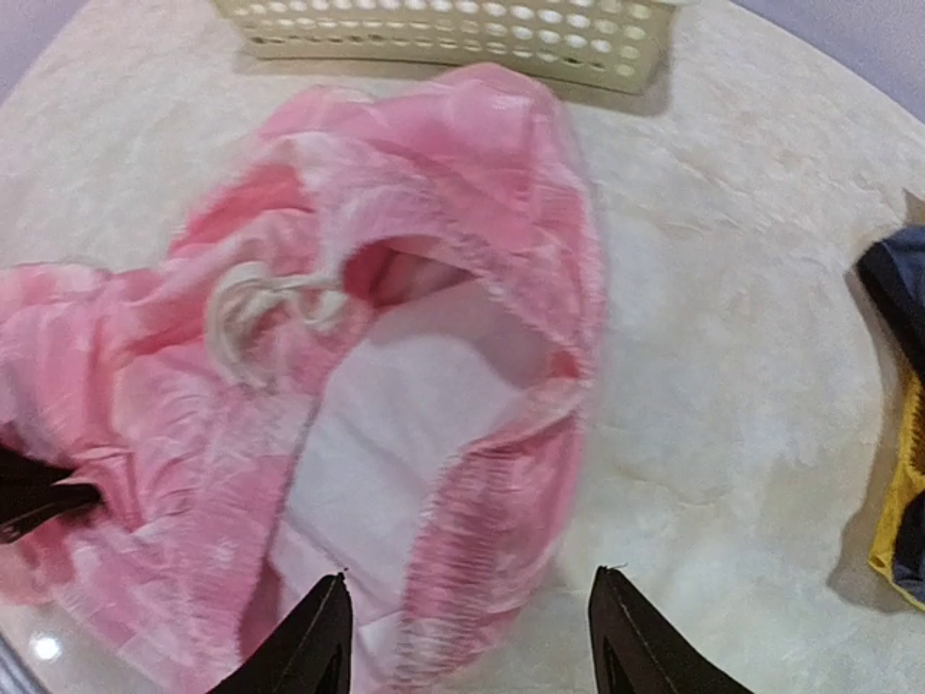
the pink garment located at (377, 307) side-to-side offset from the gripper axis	42 millimeters to the left
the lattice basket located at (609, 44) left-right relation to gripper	Right
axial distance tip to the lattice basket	210 millimeters
